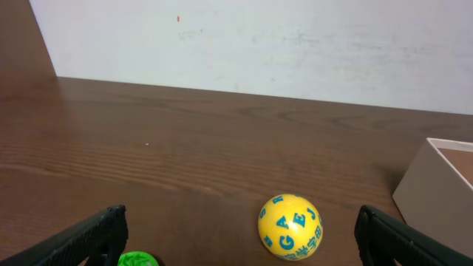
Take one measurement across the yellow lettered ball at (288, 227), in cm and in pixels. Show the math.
Real span ≈ 6.2 cm
Edges: (258, 227), (322, 227)
Span in the image = 322 - 258 = 64 px
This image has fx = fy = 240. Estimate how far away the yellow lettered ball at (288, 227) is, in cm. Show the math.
Distance = focal length × real span / span in the image = 240 × 6.2 / 64 = 23.2 cm
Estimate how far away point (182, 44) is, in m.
0.551
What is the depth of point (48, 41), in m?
0.575
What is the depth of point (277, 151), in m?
0.412
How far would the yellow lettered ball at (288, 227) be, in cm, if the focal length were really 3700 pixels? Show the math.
Distance = focal length × real span / span in the image = 3700 × 6.2 / 64 = 358.4 cm
